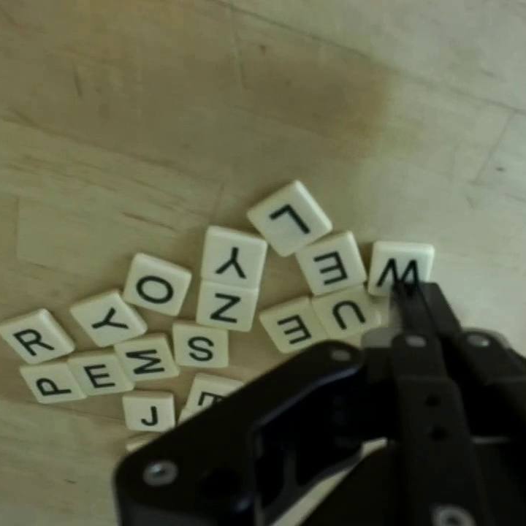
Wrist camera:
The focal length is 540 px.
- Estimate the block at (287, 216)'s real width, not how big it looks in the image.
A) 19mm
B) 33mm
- A
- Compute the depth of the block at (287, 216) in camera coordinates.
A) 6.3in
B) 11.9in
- A
